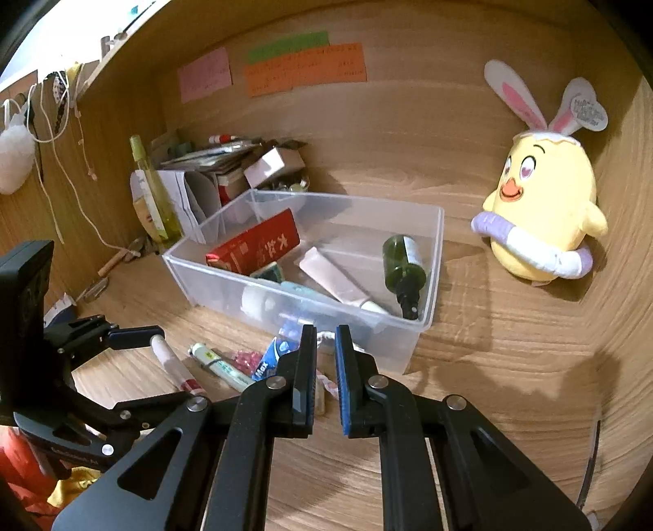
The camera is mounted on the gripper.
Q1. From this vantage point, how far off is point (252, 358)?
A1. 21.4 centimetres

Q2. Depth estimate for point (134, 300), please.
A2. 30.4 centimetres

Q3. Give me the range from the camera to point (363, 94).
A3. 29.4 centimetres

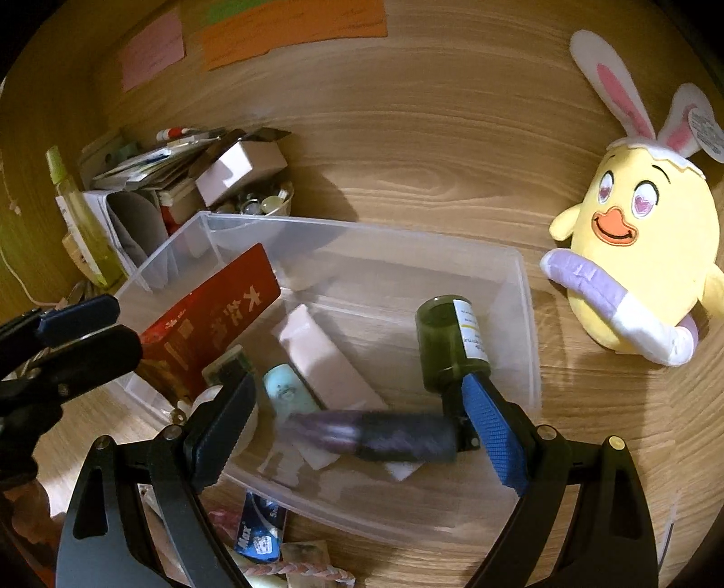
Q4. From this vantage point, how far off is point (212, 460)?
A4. 6.8 centimetres

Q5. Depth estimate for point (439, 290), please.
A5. 19.5 centimetres

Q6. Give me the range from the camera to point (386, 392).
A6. 17.5 centimetres

